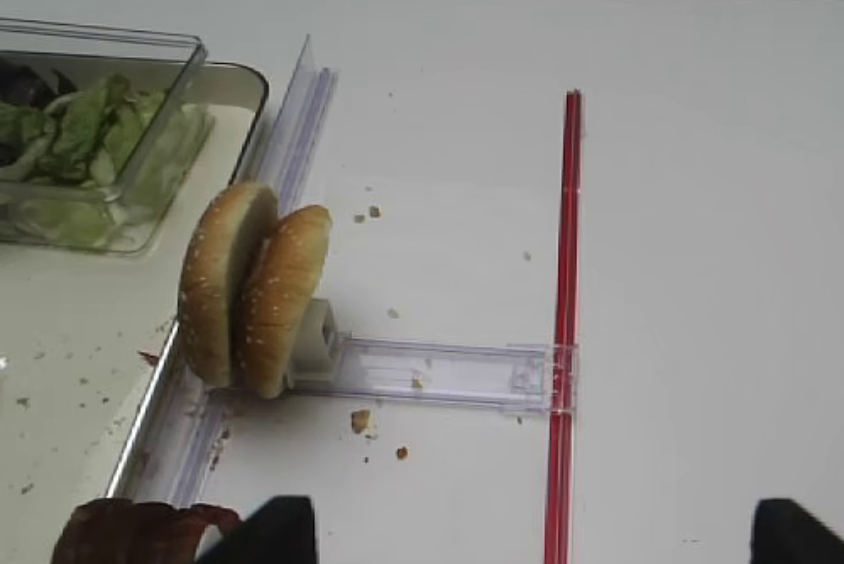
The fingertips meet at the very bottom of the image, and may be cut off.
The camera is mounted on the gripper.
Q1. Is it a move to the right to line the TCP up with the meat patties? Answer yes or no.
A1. No

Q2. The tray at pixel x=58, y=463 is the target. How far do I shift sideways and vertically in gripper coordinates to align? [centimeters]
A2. Left by 21.1 centimeters and down by 11.6 centimeters

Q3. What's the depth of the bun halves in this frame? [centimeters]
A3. 33.8 centimeters

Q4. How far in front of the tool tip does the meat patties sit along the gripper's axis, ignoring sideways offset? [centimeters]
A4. 13.6 centimeters

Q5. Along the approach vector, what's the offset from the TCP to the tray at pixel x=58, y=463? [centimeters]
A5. 22.5 centimeters

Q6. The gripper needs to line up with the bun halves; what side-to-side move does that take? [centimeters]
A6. Left by 11.4 centimeters

